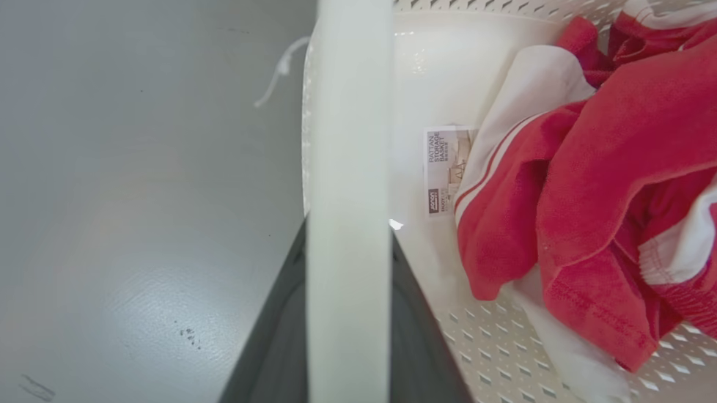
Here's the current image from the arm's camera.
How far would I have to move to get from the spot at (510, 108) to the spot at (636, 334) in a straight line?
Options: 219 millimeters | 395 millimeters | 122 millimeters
122 millimeters

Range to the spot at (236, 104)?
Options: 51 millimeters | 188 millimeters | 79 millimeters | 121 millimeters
188 millimeters

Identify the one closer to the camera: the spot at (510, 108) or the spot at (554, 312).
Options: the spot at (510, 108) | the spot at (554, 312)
the spot at (554, 312)

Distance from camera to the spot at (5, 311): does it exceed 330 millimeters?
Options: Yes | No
No

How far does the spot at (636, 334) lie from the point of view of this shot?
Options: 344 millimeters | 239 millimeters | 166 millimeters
166 millimeters

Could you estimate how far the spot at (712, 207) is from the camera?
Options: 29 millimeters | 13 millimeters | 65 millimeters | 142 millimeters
142 millimeters

